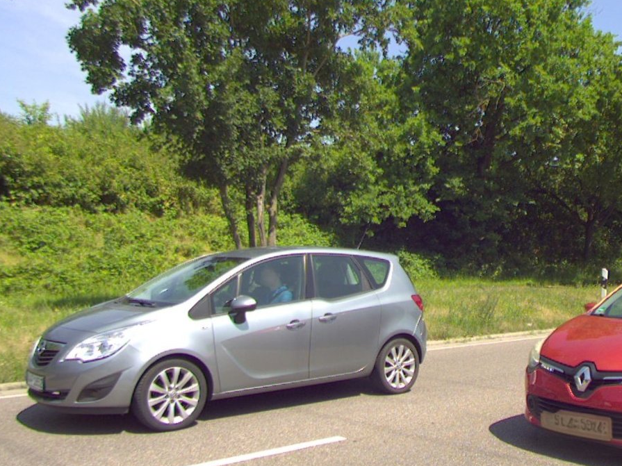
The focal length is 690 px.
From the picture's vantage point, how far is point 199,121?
1202cm

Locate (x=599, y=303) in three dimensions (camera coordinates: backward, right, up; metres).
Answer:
(-6.19, 2.70, -0.63)

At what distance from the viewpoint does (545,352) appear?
544 cm

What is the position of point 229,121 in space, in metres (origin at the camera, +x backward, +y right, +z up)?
(-12.14, -1.36, 1.83)

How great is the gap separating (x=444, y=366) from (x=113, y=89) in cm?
704

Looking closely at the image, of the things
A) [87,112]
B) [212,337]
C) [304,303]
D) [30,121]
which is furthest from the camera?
[87,112]

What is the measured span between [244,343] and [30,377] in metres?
1.86

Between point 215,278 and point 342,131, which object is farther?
point 342,131

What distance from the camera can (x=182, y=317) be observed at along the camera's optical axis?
20.3 feet

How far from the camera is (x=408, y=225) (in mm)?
29456

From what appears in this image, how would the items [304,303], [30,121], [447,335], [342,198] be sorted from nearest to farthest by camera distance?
[304,303] → [447,335] → [30,121] → [342,198]

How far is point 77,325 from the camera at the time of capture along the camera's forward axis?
6194mm

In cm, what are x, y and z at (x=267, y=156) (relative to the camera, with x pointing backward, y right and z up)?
(-1248, -75, 130)

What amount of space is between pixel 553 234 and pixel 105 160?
24.4 metres

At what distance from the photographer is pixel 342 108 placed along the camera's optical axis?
46.6ft

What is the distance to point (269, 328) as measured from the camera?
21.6 ft

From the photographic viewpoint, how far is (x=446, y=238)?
28.4 m

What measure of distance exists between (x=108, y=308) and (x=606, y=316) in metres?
4.42

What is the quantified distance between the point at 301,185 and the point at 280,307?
69.0ft

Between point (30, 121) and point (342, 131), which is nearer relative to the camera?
point (342, 131)

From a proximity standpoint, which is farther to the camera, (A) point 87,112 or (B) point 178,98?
(A) point 87,112

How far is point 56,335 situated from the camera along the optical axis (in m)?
6.13

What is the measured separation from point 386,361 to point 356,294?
32.9 inches
